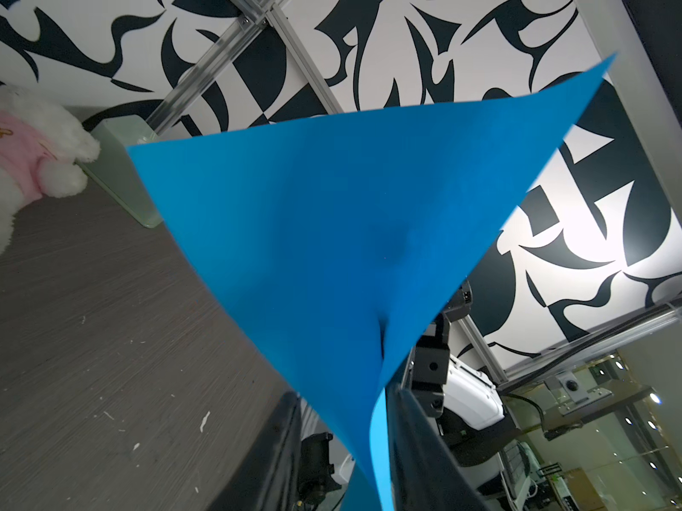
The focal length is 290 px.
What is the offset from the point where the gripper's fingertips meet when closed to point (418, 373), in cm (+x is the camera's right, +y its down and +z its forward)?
(5.5, 3.1, 10.9)

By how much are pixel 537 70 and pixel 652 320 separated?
0.579 meters

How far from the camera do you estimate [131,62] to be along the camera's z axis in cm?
55.7

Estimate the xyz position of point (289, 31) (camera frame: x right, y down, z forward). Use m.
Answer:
(-0.116, -0.476, 0.629)

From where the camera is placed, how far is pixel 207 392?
0.551 meters

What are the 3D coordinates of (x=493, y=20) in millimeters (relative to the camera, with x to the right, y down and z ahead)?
(318, -459, 578)

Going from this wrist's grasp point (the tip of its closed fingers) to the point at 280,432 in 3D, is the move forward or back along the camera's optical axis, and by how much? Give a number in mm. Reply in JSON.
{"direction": "back", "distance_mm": 21}

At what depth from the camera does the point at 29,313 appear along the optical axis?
0.388 meters

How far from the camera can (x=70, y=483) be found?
35.0 centimetres

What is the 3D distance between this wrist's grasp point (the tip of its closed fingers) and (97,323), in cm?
52.4

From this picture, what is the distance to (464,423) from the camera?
0.410 meters

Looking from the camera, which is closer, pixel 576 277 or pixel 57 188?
pixel 57 188

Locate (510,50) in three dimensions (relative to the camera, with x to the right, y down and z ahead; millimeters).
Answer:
(357, -404, 586)

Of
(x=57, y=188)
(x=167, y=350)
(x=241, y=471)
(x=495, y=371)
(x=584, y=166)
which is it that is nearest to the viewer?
(x=241, y=471)

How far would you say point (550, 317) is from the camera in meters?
0.708

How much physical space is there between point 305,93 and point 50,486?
0.746 m

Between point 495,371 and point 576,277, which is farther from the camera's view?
point 495,371

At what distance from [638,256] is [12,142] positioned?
1.151 metres

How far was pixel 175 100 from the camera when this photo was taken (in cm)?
70.3

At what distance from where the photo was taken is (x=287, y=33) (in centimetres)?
63.1

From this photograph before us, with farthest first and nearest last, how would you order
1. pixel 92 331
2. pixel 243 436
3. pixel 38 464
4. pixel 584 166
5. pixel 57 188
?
pixel 584 166 > pixel 243 436 > pixel 92 331 > pixel 57 188 > pixel 38 464

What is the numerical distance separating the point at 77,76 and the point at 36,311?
1.319 feet

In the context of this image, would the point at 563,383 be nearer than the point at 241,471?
No

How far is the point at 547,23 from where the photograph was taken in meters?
0.564

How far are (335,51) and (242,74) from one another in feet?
0.772

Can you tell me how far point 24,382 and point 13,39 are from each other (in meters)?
0.454

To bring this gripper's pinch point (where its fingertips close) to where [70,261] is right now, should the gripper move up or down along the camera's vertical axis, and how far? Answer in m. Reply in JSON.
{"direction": "up", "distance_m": 0.039}
